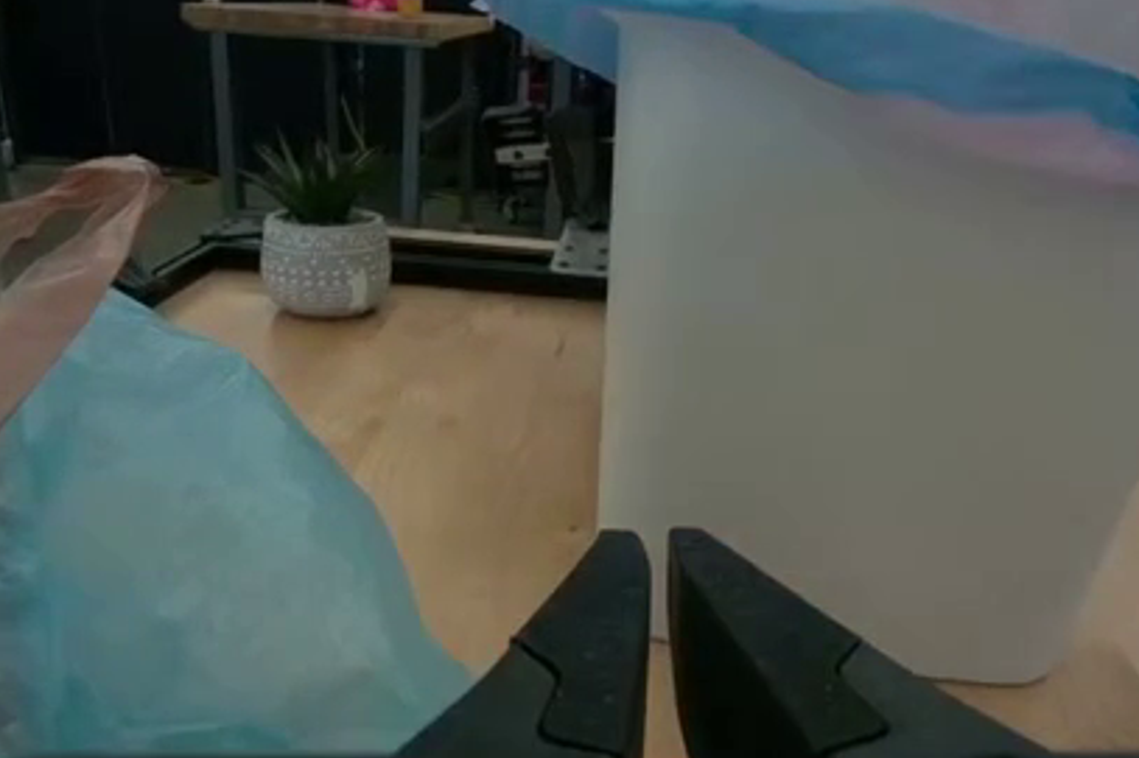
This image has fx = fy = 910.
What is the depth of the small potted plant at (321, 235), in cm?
69.5
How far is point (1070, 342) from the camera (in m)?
0.274
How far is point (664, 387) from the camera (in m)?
0.303
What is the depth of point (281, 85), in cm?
367.9
